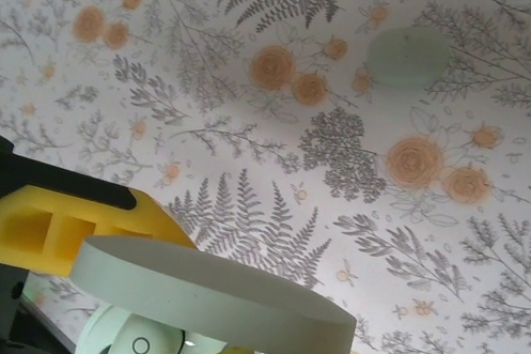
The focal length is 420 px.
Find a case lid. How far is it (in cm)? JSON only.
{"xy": [183, 288], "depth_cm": 7.0}
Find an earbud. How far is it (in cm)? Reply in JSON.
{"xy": [144, 350], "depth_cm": 9.7}
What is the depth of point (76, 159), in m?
0.425
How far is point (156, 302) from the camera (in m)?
0.070
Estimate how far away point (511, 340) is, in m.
0.291
